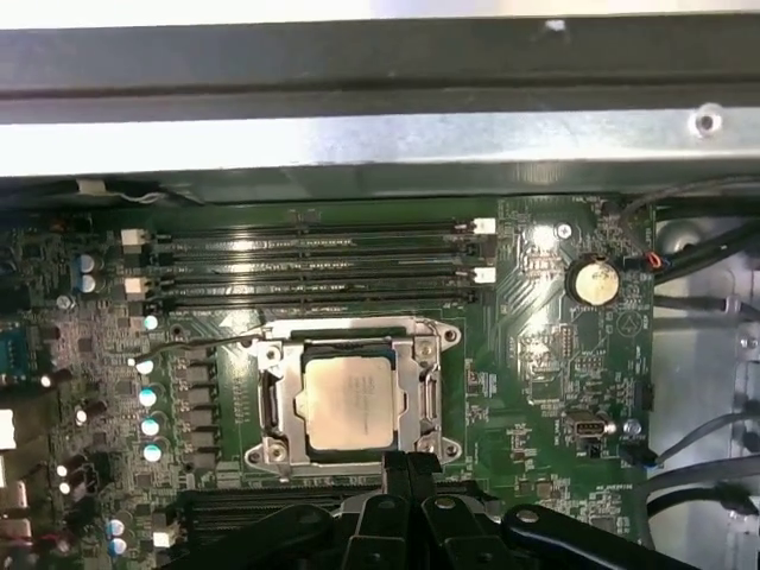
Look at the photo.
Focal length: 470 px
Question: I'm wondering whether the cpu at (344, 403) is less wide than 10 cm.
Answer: Yep.

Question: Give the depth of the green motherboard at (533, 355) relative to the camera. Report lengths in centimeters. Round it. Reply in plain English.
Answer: Looking through the camera, the green motherboard at (533, 355) is about 22 cm away.

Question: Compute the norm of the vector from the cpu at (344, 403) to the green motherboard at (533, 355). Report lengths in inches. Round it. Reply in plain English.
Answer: Going straight from the cpu at (344, 403) to the green motherboard at (533, 355) covers 4 in.

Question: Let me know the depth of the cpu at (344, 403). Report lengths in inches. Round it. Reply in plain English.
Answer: Looking through the camera, the cpu at (344, 403) is about 9 in away.

